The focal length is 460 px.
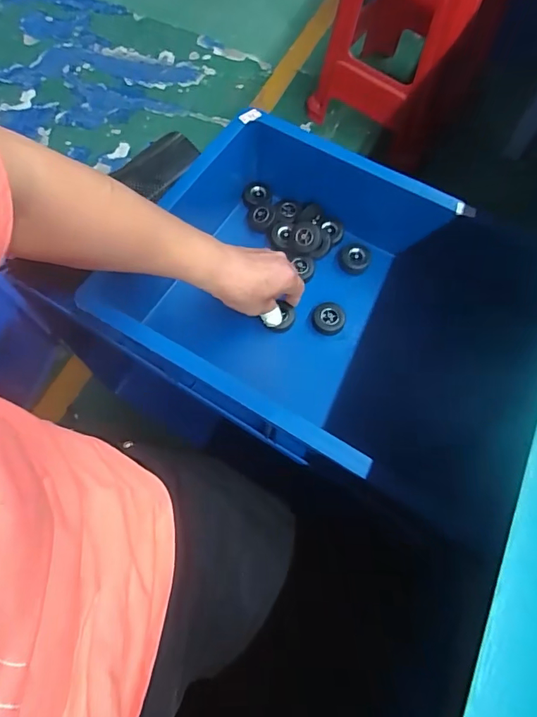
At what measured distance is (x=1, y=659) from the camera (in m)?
0.189

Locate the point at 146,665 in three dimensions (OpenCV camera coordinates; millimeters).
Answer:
(-85, 214, 328)

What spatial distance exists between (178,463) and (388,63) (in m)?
1.599

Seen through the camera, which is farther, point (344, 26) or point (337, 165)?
point (344, 26)

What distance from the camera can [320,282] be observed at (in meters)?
0.569

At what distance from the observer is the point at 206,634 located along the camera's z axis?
1.218ft

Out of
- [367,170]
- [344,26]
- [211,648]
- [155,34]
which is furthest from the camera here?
[155,34]

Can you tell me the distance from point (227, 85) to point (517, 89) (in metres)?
0.861

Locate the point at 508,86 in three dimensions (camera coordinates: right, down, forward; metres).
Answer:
(0.712, -0.810, 1.336)

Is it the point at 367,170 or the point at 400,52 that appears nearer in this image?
the point at 367,170

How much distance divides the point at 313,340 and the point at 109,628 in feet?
1.148

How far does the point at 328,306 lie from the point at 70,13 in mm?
1726

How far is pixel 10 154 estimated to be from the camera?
286 mm

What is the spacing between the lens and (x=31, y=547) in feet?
0.676

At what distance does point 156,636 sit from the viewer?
13.35 inches

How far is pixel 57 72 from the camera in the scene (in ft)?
4.647

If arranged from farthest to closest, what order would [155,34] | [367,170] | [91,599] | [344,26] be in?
1. [155,34]
2. [344,26]
3. [367,170]
4. [91,599]

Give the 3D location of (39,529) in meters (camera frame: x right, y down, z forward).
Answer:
(-0.106, 0.079, 0.214)

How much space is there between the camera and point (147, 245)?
14.53 inches

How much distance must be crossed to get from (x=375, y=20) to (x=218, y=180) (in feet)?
4.202

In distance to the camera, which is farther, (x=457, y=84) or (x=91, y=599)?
(x=457, y=84)

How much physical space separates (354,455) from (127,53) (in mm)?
1596

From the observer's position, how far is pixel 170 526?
1.203 ft
